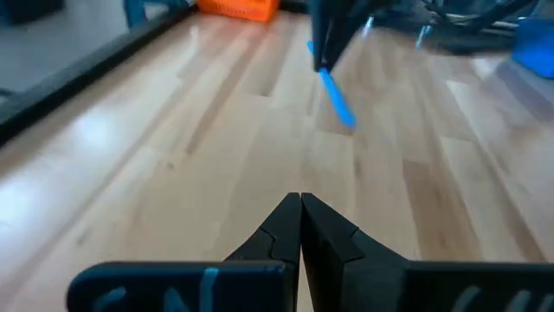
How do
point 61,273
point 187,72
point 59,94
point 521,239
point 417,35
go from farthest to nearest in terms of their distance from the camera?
point 417,35, point 187,72, point 59,94, point 521,239, point 61,273

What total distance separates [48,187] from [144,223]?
0.258ft

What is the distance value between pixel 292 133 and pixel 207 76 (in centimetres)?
13.8

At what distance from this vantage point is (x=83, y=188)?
19.8cm

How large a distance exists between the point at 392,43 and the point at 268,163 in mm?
373

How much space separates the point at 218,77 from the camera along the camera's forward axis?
334mm

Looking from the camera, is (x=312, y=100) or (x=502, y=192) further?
(x=312, y=100)

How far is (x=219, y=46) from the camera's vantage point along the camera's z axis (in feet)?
1.31

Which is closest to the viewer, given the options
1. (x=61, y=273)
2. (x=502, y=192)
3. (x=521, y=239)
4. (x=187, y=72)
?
(x=61, y=273)

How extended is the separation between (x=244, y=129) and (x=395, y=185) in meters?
0.14

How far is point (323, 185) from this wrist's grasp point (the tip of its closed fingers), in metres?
0.12

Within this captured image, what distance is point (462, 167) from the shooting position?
0.839ft

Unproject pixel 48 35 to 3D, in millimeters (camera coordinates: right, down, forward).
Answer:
(-1867, -988, 2243)

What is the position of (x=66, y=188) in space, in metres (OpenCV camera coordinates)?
(-0.151, 0.021, 0.197)

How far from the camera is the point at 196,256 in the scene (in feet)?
0.56

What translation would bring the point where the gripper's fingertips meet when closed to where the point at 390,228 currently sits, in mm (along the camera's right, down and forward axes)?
(70, 31, 91)

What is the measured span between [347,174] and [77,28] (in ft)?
10.01

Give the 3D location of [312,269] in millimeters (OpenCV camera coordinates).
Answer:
(10, 34, 84)

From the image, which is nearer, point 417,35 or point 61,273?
point 61,273

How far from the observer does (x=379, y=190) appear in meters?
0.23

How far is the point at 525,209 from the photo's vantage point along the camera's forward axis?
225mm

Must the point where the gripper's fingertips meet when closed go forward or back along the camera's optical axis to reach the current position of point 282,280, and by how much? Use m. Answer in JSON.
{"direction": "back", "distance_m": 0.075}

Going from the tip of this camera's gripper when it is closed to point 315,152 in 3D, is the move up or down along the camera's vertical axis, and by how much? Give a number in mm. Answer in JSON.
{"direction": "up", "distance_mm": 24}

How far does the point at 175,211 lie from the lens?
192 millimetres

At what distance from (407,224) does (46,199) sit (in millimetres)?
254

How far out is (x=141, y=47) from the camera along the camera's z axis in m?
0.37

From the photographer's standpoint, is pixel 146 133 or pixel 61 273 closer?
pixel 61 273
